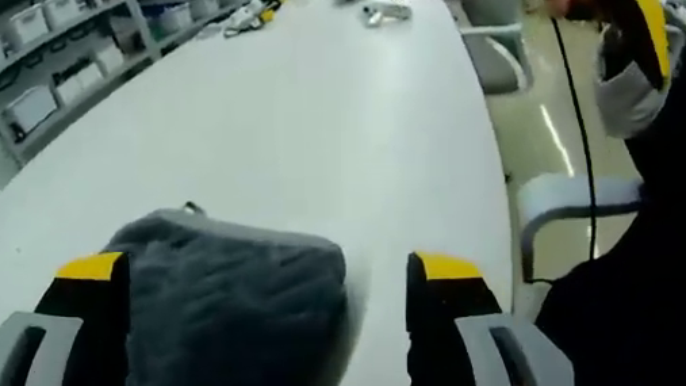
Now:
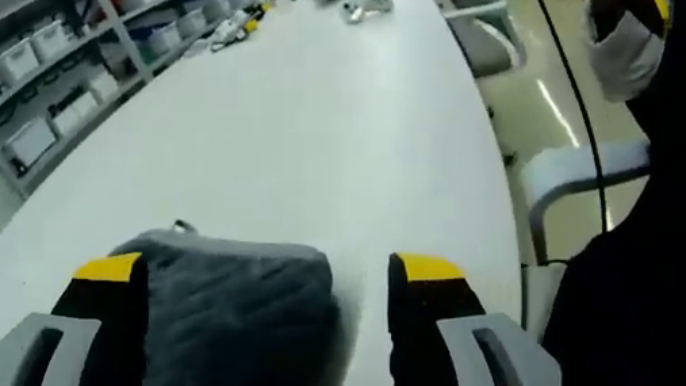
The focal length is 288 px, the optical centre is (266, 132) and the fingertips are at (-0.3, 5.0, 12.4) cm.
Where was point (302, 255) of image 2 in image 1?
[318, 245]
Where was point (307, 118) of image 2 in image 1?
[321, 114]
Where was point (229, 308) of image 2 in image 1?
[246, 291]
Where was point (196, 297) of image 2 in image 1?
[213, 278]
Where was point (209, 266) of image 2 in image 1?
[224, 249]
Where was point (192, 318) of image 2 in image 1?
[208, 299]
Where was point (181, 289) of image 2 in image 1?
[196, 269]
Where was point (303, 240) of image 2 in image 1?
[314, 231]
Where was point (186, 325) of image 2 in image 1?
[201, 305]
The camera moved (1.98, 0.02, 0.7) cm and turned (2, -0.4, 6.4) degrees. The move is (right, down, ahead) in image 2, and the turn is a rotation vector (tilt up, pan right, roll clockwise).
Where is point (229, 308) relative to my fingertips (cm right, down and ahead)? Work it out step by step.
Match in image 1: (246, 291)
Lens distortion: too large to triangulate
Depth ≈ 13.4 cm
Right of the camera ≈ -2.0 cm
Down from the camera ≈ 9.5 cm
Offset = (right, down, depth) - fingertips = (-2.0, 9.5, 13.4) - (-0.3, 5.0, 12.4) = (-1.7, 4.5, 1.0) cm
Between the fingers? no
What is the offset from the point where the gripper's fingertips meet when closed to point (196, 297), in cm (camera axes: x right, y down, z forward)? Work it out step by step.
Match in image 1: (213, 278)
Lens distortion: too large to triangulate
Depth ≈ 14.9 cm
Right of the camera ≈ -4.2 cm
Down from the camera ≈ 9.9 cm
Offset = (right, down, depth) - fingertips = (-4.2, 9.9, 14.9) - (-0.3, 5.0, 12.4) = (-3.9, 4.9, 2.5) cm
Between the fingers? no
